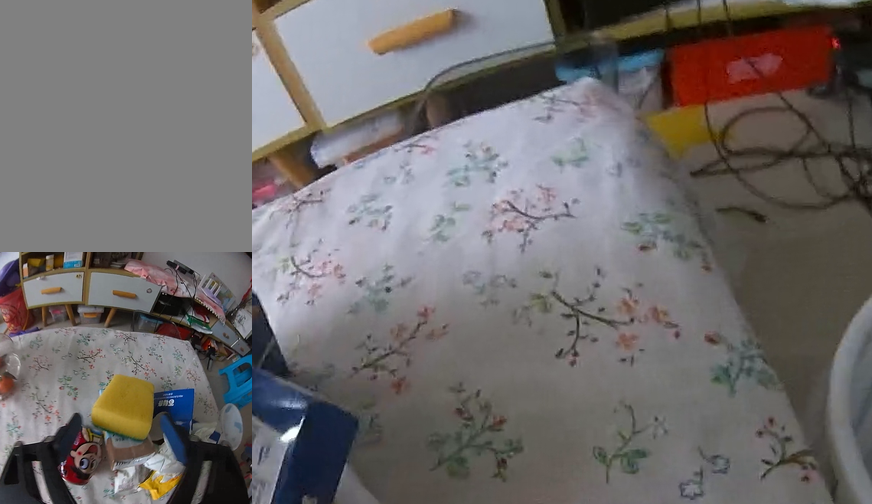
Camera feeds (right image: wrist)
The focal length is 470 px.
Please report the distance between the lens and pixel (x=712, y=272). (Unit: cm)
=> approx. 26.2 centimeters
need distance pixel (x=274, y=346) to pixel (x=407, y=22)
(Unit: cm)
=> approx. 56.7 centimeters
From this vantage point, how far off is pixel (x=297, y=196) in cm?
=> approx. 41.7 centimeters
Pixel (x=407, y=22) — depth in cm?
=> approx. 68.9 centimeters
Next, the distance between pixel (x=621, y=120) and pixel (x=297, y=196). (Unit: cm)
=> approx. 26.6 centimeters
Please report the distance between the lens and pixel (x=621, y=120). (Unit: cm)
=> approx. 36.3 centimeters
